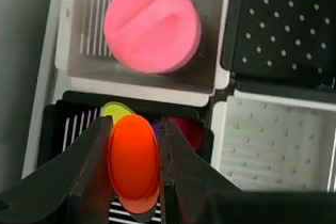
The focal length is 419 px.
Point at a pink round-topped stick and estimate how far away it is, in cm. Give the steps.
Location: (151, 26)
Edges: (104, 26), (201, 26)
Size in pixels = 201 - 104 = 97 px
Real size ≈ 4.2 cm
Distance = focal length × real size / size in pixels = 419 × 4.2 / 97 = 18.1 cm
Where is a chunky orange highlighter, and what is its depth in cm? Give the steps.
Location: (134, 171)
Edges: (134, 113), (134, 212)
Size in pixels = 212 - 113 = 99 px
Real size ≈ 3.2 cm
Distance = focal length × real size / size in pixels = 419 × 3.2 / 99 = 13.5 cm
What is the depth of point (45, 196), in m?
0.081
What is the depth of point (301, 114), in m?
0.289
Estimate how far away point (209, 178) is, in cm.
9.1
